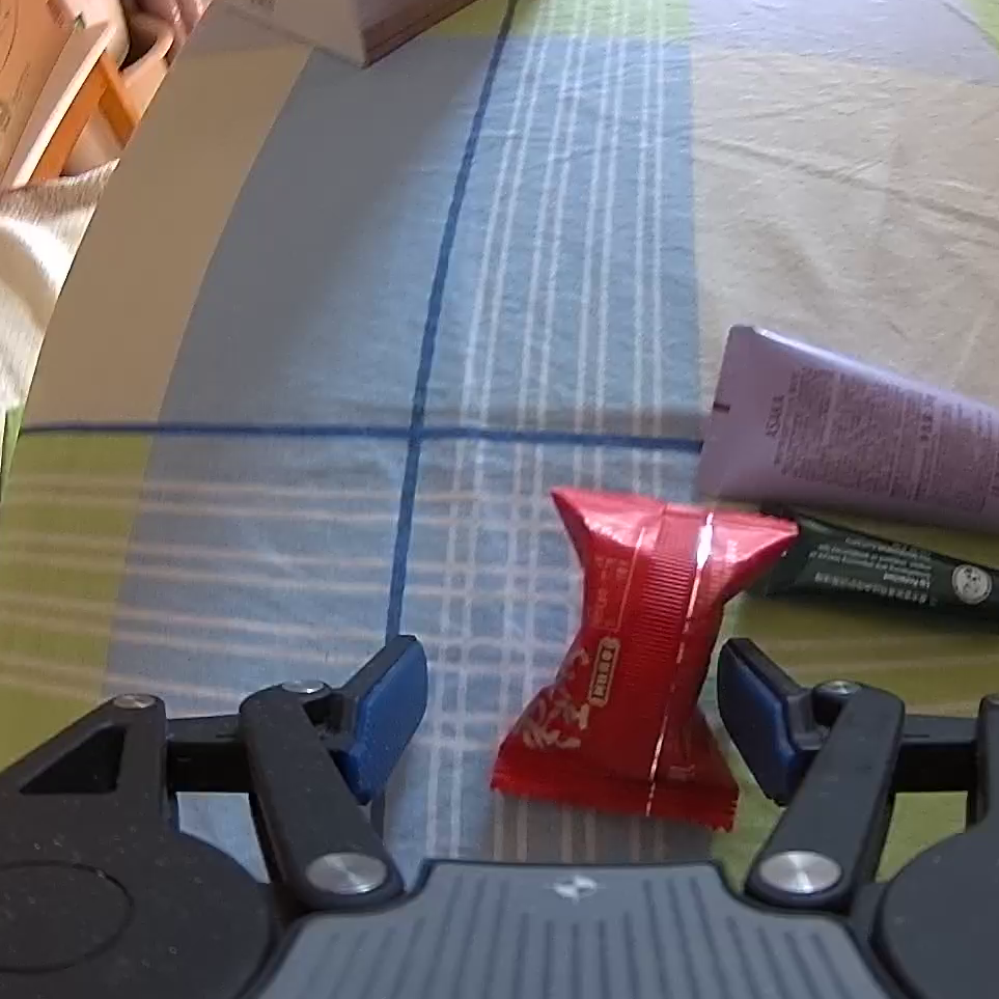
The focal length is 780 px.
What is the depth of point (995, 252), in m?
0.225
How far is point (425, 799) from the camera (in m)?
0.156
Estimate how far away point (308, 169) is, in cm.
23.4
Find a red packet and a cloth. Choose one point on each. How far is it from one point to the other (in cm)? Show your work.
Red packet: pixel (609, 738), depth ≈ 13.4 cm
Cloth: pixel (926, 129), depth ≈ 25.1 cm
Gap in the image plane ≈ 21.7 cm
Depth gap = 25.1 − 13.4 = 11.7 cm
Distance = √(gap in the image plane² + depth gap²) = √(21.7² + 11.7²) = 24.7 cm
